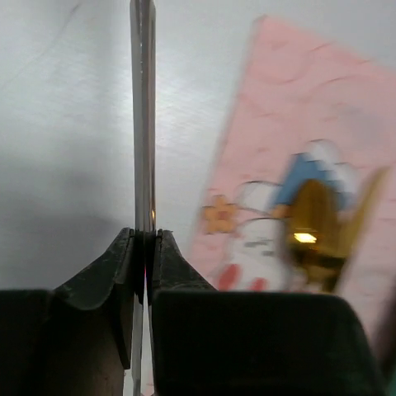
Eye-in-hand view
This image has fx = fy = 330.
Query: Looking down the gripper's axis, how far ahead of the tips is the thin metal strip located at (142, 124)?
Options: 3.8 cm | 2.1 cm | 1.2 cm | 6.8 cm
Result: 6.8 cm
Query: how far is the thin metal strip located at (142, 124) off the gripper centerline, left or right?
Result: left 0.5 cm
